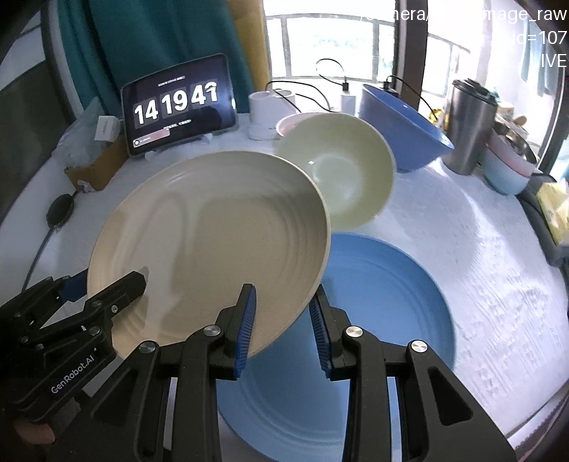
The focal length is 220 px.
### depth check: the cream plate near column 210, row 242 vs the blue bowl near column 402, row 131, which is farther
The blue bowl

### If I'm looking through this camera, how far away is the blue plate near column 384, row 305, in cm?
16.4 centimeters

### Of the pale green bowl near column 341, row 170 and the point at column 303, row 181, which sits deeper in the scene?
The pale green bowl near column 341, row 170

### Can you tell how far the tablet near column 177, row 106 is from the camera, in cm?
35.7 centimeters

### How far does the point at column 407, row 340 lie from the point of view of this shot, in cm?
14.2 centimeters

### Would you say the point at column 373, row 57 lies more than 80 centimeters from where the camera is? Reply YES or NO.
YES

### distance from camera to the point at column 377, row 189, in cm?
20.1 centimeters

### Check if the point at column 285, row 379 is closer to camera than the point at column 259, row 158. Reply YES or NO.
YES

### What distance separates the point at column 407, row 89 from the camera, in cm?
40.1 centimeters

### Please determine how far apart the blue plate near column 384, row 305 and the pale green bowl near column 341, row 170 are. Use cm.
15.8 centimeters

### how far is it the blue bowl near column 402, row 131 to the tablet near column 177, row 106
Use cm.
40.9 centimeters

